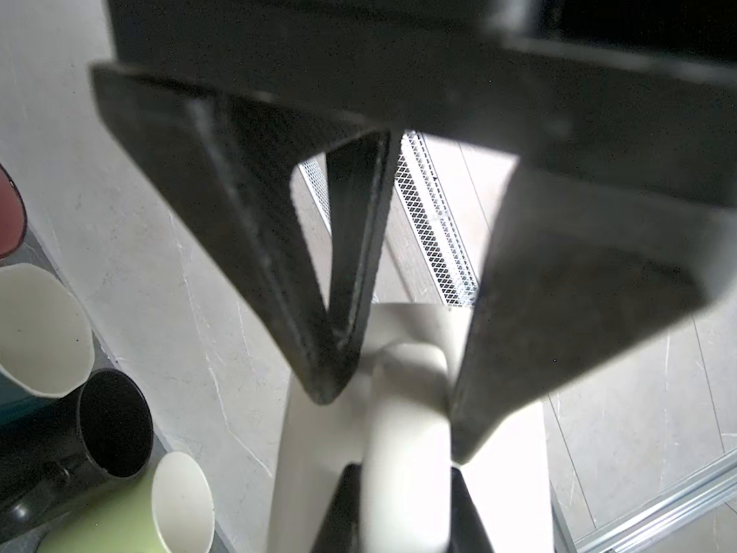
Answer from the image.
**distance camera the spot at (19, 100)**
About 19.2 inches.

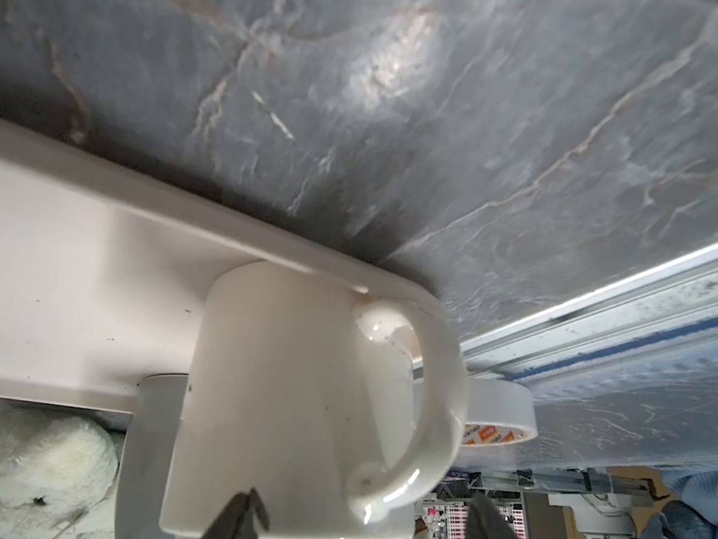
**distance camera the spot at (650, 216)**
About 4.5 inches.

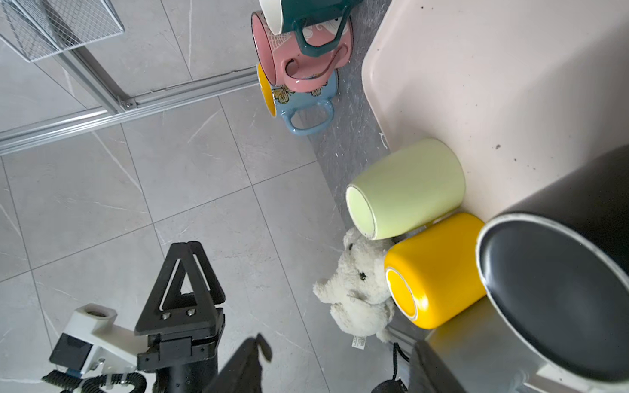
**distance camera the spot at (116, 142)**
About 30.5 inches.

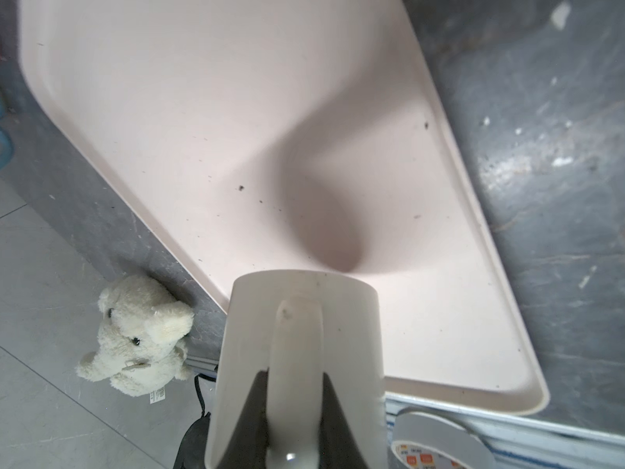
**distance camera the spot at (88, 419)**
About 20.2 inches.

